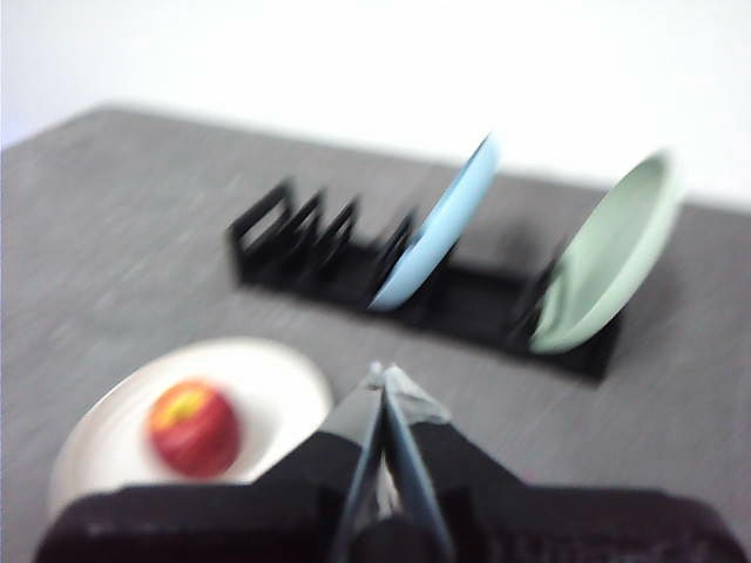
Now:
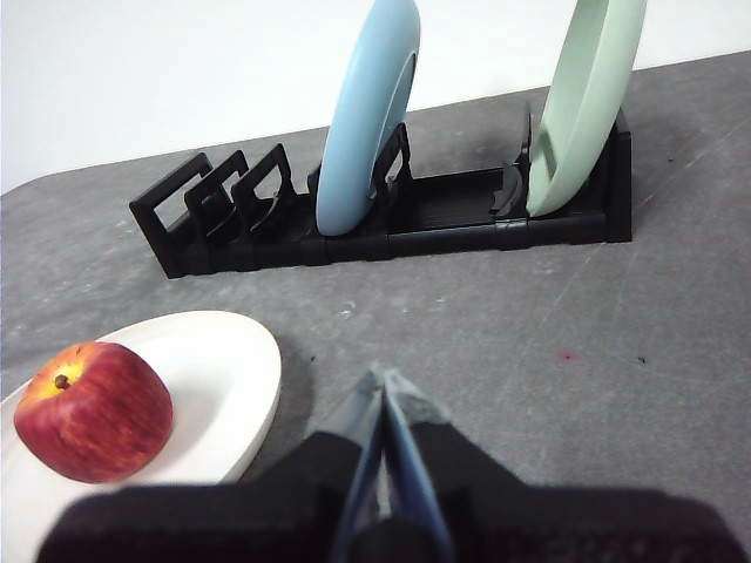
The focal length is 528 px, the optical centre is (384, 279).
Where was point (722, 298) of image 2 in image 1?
[641, 466]
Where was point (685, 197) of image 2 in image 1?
[649, 361]
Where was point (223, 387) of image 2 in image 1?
[278, 420]
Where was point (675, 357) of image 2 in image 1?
hidden
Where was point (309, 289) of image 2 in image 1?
[349, 344]
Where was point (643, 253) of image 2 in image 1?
[602, 405]
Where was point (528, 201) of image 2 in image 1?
[534, 334]
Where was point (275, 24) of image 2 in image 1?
[366, 57]
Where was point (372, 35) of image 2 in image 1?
[457, 203]
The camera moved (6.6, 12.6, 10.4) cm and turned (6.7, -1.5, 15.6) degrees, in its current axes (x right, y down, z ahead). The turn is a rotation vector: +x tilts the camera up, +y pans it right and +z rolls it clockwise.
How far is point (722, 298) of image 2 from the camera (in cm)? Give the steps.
In image 1: (641, 466)
Lens distortion: small
Corrected for the turn = (641, 466) rotated by (-6.7, 1.5, -15.6) degrees = (722, 457)
Parallax in y = 457 − 298 = 159 px
Pixels from centre = 457 − 279 = 178 px
Depth = (focal length × move down − pixels from centre × move ahead) / parallax = (528 × 12.6 − 178 × 10.4) / 159 = (6652.8 − 1851.2) / 159 = 4801.6 / 159 = 30.2 cm
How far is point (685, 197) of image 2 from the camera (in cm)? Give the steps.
In image 1: (649, 361)
Lens distortion: small
Corrected for the turn = (649, 361) rotated by (-6.7, 1.5, -15.6) degrees = (692, 347)
Parallax in y = 347 − 197 = 150 px
Pixels from centre = 347 − 279 = 68 px
Depth = (focal length × move down − pixels from centre × move ahead) / parallax = (528 × 12.6 − 68 × 10.4) / 150 = (6652.8 − 707.2) / 150 = 5945.6 / 150 = 39.6 cm
